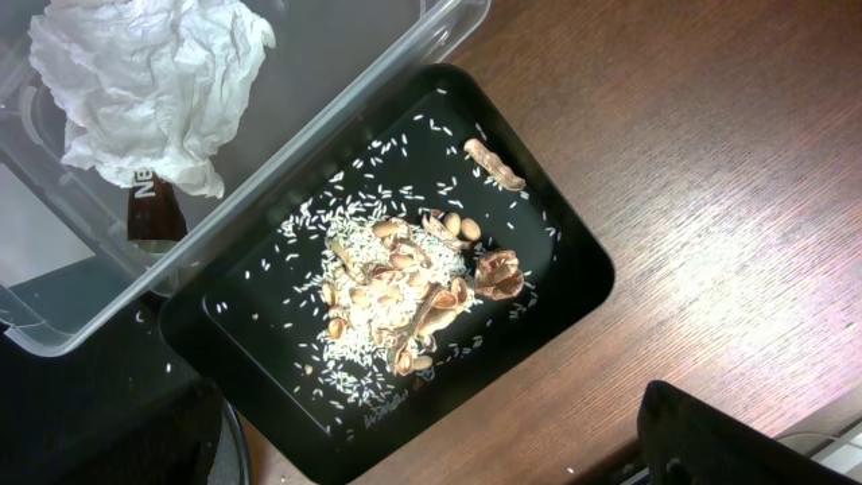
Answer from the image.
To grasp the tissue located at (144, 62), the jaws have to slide left.
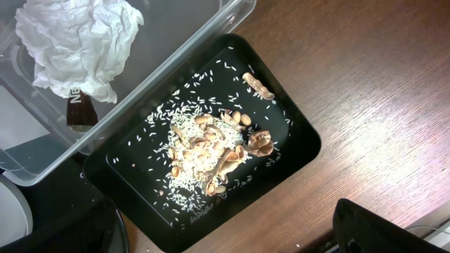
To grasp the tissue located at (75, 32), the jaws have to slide left.
